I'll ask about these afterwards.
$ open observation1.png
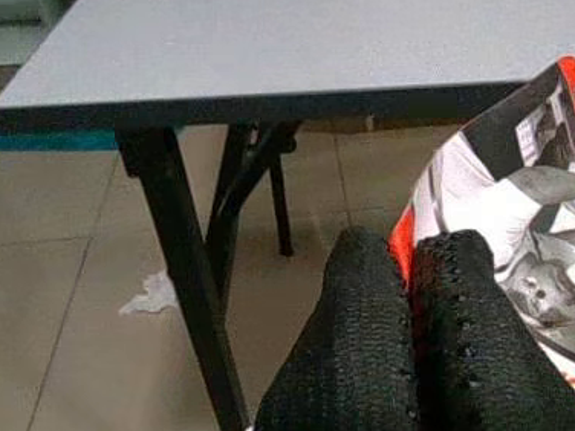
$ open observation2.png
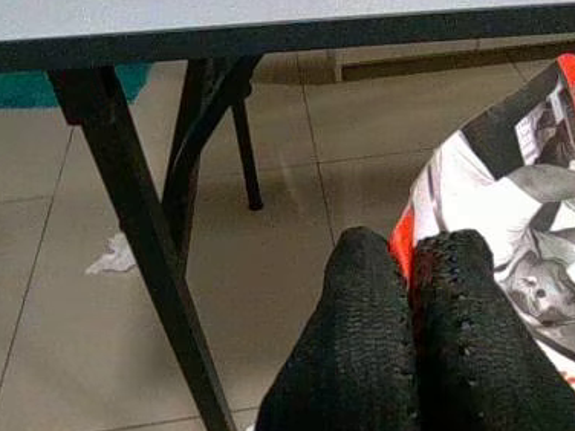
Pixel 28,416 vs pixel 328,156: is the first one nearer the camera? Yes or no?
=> Yes
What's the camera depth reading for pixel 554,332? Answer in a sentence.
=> Pixel 554,332 appears at a camera distance of 10.8 cm.
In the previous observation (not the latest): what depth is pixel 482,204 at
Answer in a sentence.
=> Relative to the camera, pixel 482,204 sits at a depth of 12.4 cm.
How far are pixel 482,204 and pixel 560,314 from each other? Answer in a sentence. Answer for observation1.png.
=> Taking depth into account, pixel 482,204 and pixel 560,314 are 2.6 cm apart.
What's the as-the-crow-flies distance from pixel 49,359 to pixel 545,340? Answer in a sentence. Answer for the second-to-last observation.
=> A straight line from pixel 49,359 to pixel 545,340 would be 108.8 cm long.
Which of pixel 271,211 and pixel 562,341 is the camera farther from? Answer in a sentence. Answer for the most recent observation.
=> Of pixel 271,211 and pixel 562,341, the one farther from the camera is pixel 271,211.
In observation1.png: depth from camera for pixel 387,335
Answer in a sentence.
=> Pixel 387,335 has a depth from the camera of 6.6 cm.
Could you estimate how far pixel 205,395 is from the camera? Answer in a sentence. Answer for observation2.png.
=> The range from the camera to pixel 205,395 is 63.8 cm.
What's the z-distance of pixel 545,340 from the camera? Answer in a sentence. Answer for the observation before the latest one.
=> The estimated depth of pixel 545,340 from the camera is 11.0 cm.
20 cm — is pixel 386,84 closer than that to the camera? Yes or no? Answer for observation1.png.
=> No
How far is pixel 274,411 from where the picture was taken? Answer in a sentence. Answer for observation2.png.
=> The distance between the camera and pixel 274,411 comes out to 6.3 cm.
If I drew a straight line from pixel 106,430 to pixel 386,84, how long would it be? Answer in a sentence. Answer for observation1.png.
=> The 3D distance between pixel 106,430 and pixel 386,84 comes to 80.9 cm.
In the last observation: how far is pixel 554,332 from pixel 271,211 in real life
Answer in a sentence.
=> As the crow flies, pixel 271,211 to pixel 554,332 is 106.4 cm.
